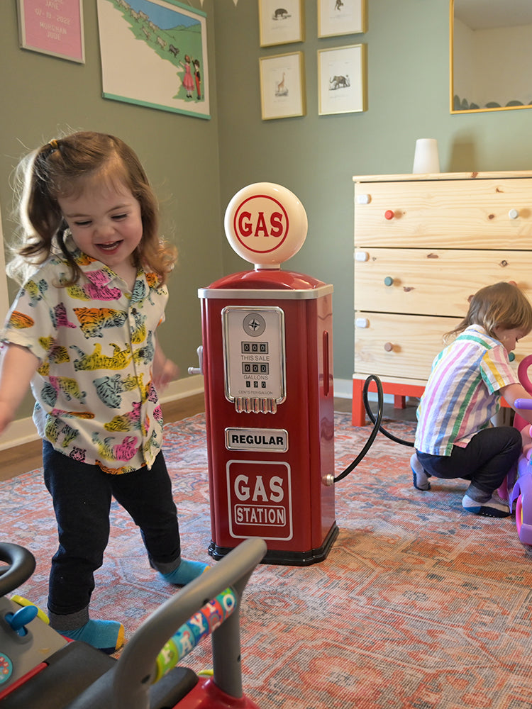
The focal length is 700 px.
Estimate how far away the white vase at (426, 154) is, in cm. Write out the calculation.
Endpoints: (426, 138), (426, 174)
Real span ≈ 15.2 cm
Span in the image = 174 - 138 = 36 px
Depth = focal length × real span / span in the image = 700 × 15.2 / 36 = 295.6 cm
